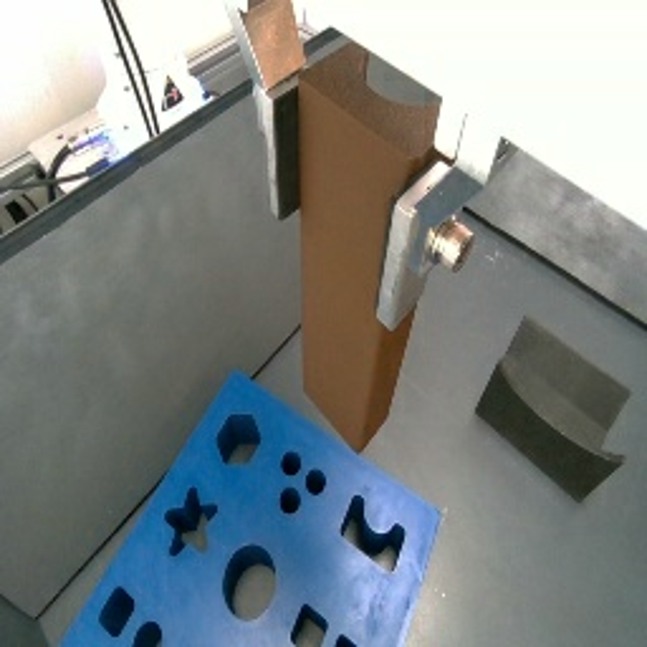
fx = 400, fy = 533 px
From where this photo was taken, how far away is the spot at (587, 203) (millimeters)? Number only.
527
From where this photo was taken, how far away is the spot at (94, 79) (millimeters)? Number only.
780
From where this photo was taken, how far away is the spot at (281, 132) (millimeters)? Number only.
138
